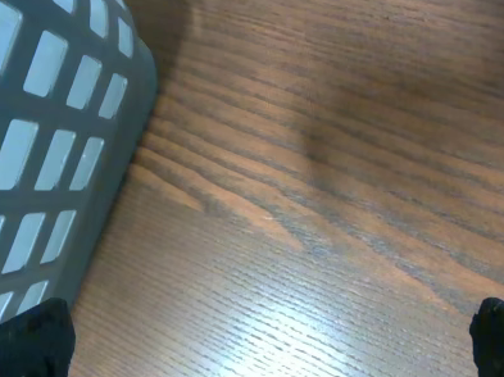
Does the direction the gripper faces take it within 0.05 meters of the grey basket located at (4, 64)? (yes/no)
No.
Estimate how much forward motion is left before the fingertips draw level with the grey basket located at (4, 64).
Measured along the approach axis, the fingertips are short of the grey basket located at (4, 64) by 5.2 centimeters.
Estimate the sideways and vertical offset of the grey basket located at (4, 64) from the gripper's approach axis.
To center the grey basket located at (4, 64) on the tool axis, the gripper moves 7.6 centimeters left and 4.8 centimeters up.
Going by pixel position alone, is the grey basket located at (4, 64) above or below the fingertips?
The grey basket located at (4, 64) appears above the fingertips in the image.
